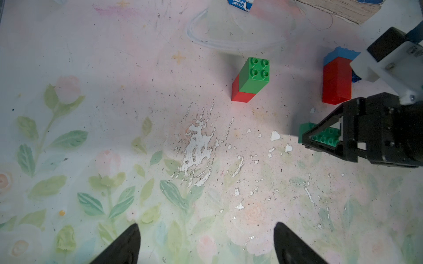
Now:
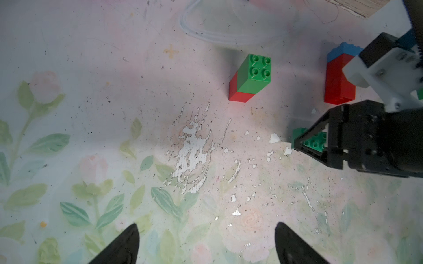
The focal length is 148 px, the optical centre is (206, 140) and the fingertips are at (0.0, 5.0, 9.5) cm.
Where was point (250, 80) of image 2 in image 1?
[250, 80]
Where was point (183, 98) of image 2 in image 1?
[189, 99]
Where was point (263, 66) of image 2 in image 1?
[262, 67]
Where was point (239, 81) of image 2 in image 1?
[240, 82]
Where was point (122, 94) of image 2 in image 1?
[135, 95]
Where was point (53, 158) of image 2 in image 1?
[73, 152]
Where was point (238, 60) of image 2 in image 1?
[240, 64]
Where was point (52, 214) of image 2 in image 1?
[70, 204]
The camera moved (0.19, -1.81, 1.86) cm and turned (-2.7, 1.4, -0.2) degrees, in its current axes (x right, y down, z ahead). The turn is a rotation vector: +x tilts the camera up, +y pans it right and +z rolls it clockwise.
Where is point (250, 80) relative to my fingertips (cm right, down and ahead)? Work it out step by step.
Same point in image 1: (250, 80)
Lens distortion: small
With the camera's turn undone = (250, 80) rotated by (2.7, -1.4, 0.2) degrees = (247, 72)
Shift in y = 72 - 80 = -8 px, too small to triangulate
Depth by eye: about 19.2 cm
Right of the camera: about 5.6 cm
Down from the camera: about -7.3 cm
Offset = (right, down, depth) - fingertips = (5.6, -7.3, 19.2) - (0.0, 5.0, 9.5) = (5.6, -12.3, 9.7) cm
Between the fingers? no
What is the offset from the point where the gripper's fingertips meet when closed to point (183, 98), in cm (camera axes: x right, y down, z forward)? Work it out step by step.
Same point in image 1: (189, 99)
Lens distortion: small
With the camera's turn undone = (189, 99) rotated by (2.7, -1.4, 0.2) degrees = (185, 91)
Shift in y = 91 - 98 = -7 px, too small to triangulate
Depth by eye: about 25.1 cm
Right of the camera: about -4.0 cm
Down from the camera: about -6.7 cm
Offset = (right, down, depth) - fingertips = (-4.0, -6.7, 25.1) - (0.0, 5.0, 9.5) = (-4.0, -11.7, 15.6) cm
Between the fingers? no
